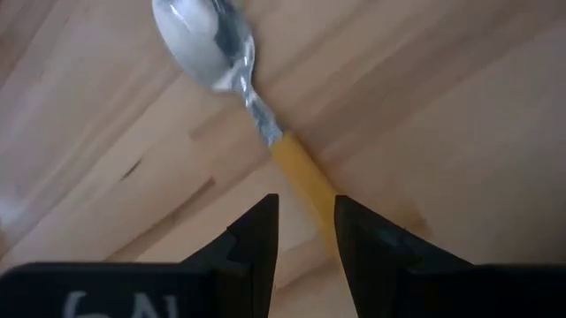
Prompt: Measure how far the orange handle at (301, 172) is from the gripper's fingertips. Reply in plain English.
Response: My estimate: 19 millimeters.

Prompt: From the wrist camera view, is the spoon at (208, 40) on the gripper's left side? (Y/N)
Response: Y

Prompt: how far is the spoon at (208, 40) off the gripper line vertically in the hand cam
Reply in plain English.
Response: Should be 63 millimeters up.

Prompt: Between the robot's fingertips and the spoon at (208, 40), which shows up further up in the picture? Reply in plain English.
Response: In the picture, the spoon at (208, 40) appears further up.

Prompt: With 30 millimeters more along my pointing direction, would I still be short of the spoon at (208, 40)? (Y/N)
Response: Y

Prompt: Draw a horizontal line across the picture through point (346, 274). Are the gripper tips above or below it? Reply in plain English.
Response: The gripper tips appear above point (346, 274) in the picture.

